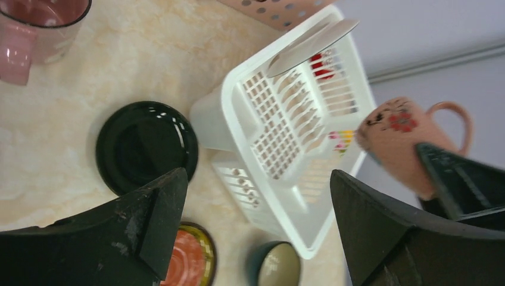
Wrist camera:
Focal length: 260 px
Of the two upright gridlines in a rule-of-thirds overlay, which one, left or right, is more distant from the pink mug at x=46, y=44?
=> right
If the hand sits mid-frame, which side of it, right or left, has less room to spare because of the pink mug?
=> left
